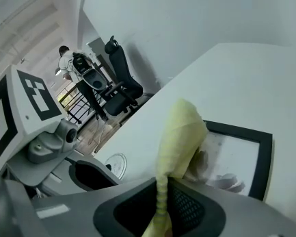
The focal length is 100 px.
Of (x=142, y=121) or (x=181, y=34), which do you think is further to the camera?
(x=181, y=34)

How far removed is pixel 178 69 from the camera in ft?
3.248

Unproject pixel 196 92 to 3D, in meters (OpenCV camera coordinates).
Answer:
(0.107, -0.059, 0.212)

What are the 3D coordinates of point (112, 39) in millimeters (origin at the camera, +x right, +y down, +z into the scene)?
(-457, -962, 1099)

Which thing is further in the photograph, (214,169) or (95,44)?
(95,44)

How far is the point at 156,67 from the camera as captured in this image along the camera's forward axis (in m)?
1.232

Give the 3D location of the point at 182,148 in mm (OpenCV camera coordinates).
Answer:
(36, 31, 101)

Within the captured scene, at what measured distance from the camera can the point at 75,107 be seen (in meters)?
2.895

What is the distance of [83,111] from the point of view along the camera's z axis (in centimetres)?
306.6

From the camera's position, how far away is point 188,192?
62 millimetres

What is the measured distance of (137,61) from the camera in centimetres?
142.6

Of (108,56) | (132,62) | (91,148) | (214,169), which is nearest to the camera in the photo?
(214,169)

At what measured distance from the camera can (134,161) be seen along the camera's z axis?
0.562 ft

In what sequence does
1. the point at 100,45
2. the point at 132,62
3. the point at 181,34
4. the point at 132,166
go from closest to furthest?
the point at 132,166
the point at 181,34
the point at 132,62
the point at 100,45

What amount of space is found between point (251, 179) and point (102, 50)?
13.249 feet

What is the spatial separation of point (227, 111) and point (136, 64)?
1.622m

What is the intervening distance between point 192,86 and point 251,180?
0.229 m

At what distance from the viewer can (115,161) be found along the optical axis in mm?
195

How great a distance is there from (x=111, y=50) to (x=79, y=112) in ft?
8.276

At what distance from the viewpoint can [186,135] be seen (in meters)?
0.104

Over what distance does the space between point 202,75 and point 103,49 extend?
380.1 cm

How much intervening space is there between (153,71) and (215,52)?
1.067m

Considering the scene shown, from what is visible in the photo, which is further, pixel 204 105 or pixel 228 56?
pixel 228 56
